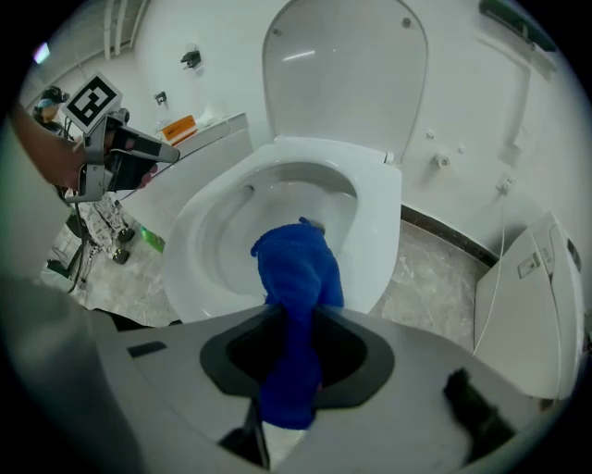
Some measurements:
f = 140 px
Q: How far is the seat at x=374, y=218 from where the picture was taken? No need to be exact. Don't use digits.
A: Eighteen centimetres.
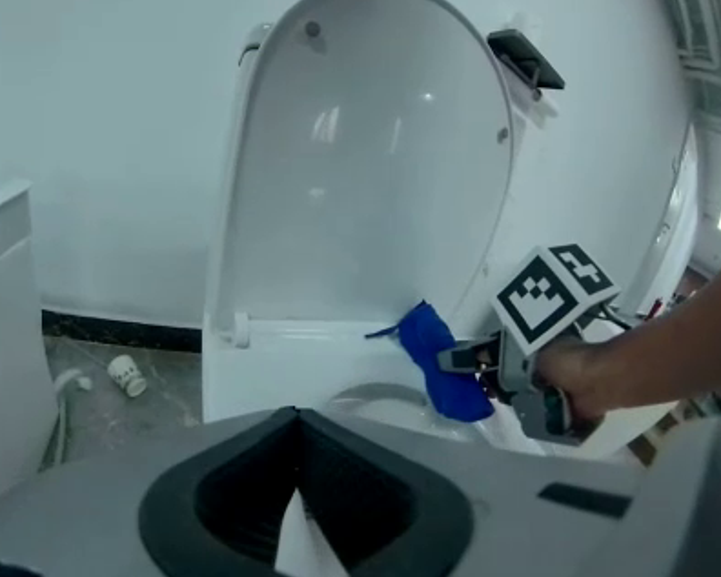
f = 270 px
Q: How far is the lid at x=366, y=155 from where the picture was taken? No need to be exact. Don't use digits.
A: Twenty-five centimetres.
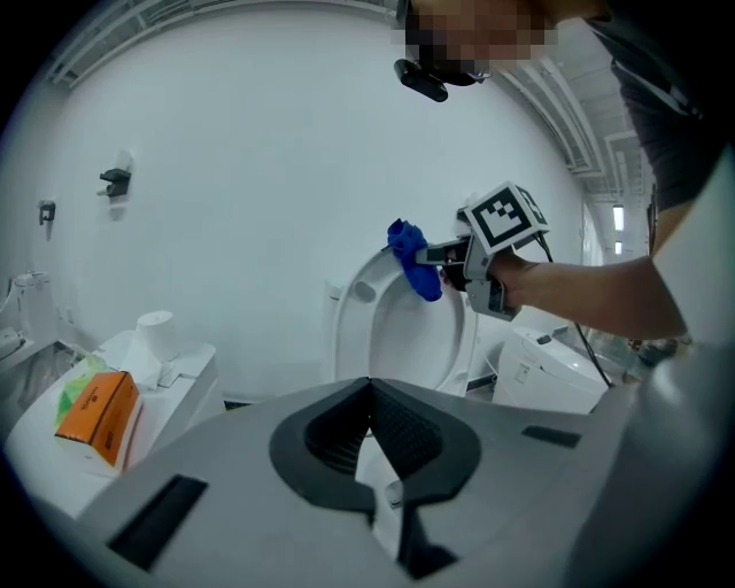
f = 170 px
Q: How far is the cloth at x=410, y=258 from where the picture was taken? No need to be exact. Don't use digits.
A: Twenty-nine centimetres.
